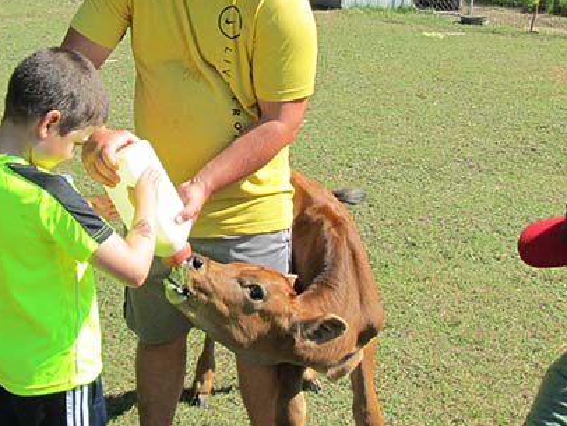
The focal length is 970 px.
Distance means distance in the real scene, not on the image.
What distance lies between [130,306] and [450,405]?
5.58ft

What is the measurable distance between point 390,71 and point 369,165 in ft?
14.8

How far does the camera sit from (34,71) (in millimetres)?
2700

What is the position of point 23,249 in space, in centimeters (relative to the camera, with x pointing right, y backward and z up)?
(-73, -270, -10)

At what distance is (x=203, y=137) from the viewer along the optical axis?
3528 mm

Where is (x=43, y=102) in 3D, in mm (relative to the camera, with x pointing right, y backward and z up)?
(-670, -2699, 309)

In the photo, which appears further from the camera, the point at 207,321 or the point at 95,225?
the point at 207,321

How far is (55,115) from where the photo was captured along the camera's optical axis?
2716 mm

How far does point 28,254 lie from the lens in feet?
8.87

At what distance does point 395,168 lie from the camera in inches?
325

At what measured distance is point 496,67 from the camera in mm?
13146

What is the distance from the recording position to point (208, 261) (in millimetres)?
3531

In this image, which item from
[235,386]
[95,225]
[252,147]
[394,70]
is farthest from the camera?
[394,70]

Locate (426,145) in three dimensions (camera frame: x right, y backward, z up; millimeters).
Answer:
(1314, -8992, 616)

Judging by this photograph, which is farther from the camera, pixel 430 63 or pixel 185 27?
pixel 430 63

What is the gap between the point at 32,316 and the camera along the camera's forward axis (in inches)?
108

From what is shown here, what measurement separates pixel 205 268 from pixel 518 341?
2.43m

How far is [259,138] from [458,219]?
12.9 ft

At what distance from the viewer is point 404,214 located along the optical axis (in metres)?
7.13

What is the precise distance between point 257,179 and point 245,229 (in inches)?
7.8

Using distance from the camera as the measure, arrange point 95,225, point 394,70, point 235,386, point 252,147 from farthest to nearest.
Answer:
point 394,70 → point 235,386 → point 252,147 → point 95,225

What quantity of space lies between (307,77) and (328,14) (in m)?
15.6

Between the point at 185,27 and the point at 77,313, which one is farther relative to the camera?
the point at 185,27
